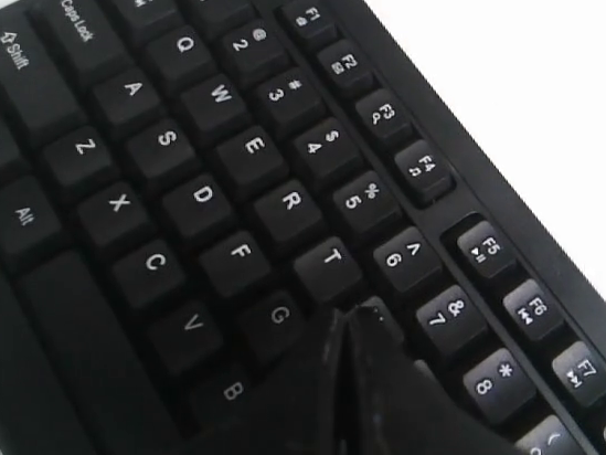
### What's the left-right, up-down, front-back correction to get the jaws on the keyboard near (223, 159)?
0.032 meters left, 0.038 meters up and 0.044 meters forward in the gripper frame.

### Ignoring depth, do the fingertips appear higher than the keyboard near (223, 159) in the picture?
No.

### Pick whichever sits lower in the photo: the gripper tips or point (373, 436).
Point (373, 436) is lower in the photo.

